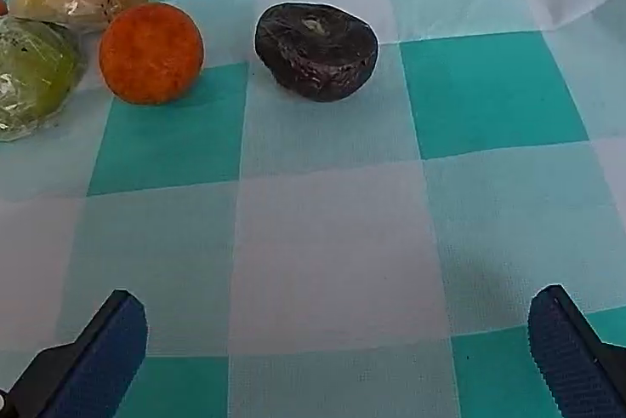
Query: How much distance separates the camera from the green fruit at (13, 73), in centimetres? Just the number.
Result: 17.8
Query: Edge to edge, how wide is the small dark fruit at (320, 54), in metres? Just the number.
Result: 0.042
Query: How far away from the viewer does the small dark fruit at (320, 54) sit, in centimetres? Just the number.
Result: 16.5
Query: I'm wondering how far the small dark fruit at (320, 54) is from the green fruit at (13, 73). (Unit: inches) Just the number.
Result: 4.9
